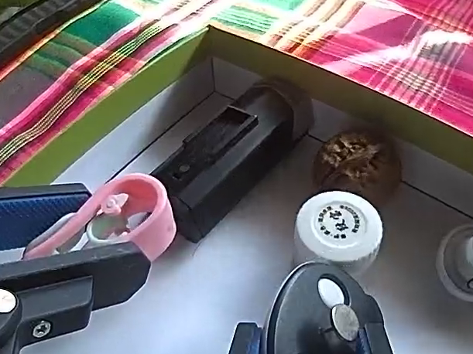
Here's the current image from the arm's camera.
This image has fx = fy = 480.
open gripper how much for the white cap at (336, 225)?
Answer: Approximately 2.6 cm
